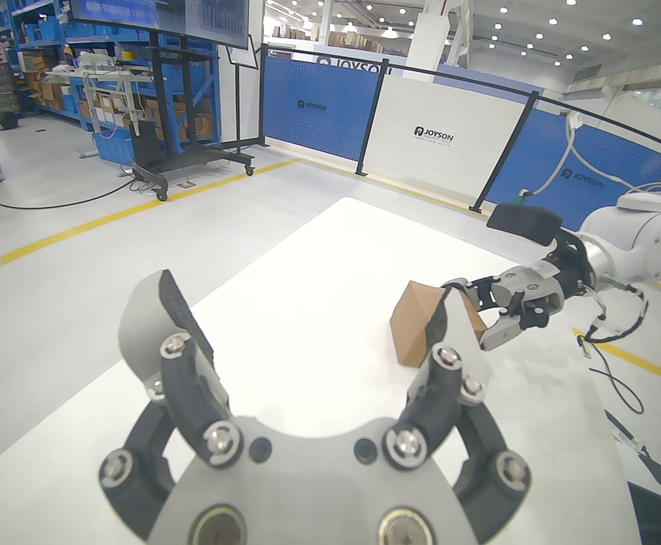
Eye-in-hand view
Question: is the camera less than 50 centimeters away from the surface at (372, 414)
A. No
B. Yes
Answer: B

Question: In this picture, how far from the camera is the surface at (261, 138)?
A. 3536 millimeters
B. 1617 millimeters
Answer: A

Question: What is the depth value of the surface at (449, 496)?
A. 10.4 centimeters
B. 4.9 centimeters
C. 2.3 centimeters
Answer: B

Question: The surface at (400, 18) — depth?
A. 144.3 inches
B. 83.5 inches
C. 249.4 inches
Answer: A

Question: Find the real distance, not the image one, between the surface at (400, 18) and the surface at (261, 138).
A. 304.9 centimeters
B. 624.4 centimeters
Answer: A

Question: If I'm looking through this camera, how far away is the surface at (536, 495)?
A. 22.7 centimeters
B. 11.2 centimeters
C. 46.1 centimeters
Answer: A

